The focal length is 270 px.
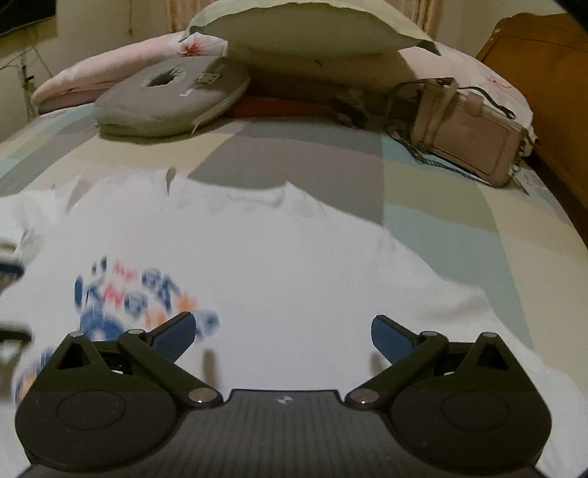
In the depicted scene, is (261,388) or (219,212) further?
(219,212)

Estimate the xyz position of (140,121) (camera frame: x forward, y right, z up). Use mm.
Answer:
(384, -247, 223)

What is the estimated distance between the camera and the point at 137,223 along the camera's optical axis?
0.256 m

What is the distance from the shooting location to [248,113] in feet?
1.596

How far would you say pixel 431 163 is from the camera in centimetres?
38.9

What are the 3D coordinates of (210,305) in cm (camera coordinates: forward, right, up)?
(19.3, -5.4, -3.9)

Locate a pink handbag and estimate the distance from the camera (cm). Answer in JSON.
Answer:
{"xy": [467, 135], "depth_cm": 36.9}

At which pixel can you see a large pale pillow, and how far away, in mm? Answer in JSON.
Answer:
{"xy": [312, 26], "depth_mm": 344}

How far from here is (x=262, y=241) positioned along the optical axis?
241 millimetres

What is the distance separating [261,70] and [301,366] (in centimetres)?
59.7

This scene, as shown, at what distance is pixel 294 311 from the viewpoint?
0.191 meters

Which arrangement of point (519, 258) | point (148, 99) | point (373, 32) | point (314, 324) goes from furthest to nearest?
point (148, 99)
point (373, 32)
point (519, 258)
point (314, 324)

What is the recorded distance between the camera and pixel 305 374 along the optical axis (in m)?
0.158

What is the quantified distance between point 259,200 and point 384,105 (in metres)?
0.420

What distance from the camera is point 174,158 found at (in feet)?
1.184

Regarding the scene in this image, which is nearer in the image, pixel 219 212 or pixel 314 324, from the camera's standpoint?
pixel 314 324

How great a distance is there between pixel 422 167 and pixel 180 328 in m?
0.410

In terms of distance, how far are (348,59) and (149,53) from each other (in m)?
0.536

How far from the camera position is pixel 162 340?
98 mm
